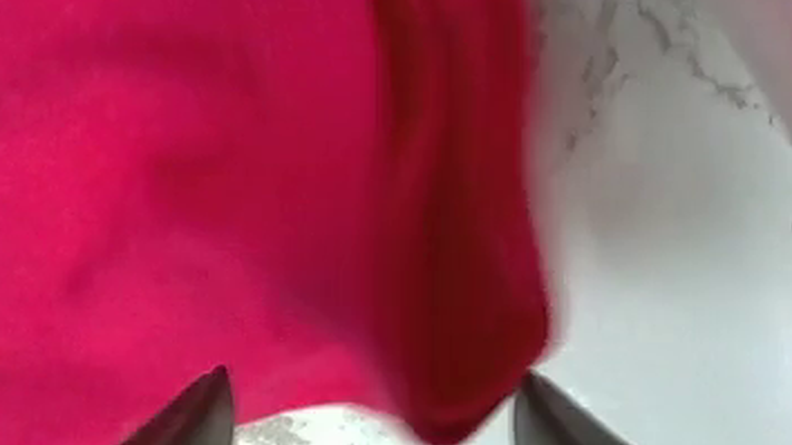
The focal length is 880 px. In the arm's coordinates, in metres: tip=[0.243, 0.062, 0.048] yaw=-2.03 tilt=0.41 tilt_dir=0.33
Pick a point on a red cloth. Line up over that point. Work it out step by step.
Red cloth: pixel (101, 59)
Going straight down, the gripper lands at: (415, 299)
Gap right in the picture ≈ -0.066 m
Gap up in the picture ≈ 0.041 m
Picture right, in the arm's axes = (cos(yaw), sin(yaw)) = (cos(-2.03), sin(-2.03)) = (-0.443, -0.896)
Picture up, in the arm's axes = (-sin(yaw), cos(yaw)) = (0.896, -0.443)
Move = gap right × picture right + gap up × picture up = -0.066 × (-0.443, -0.896) + 0.041 × (0.896, -0.443) = (0.066, 0.041) m
Target = tip + move = (0.243, 0.062) + (0.066, 0.041) = (0.309, 0.103) m
Distance to move = √(0.066² + 0.041²) = 0.078 m
Lined up to begin with (within 0.02 m)? 0.078 ≥ 0.02, so no
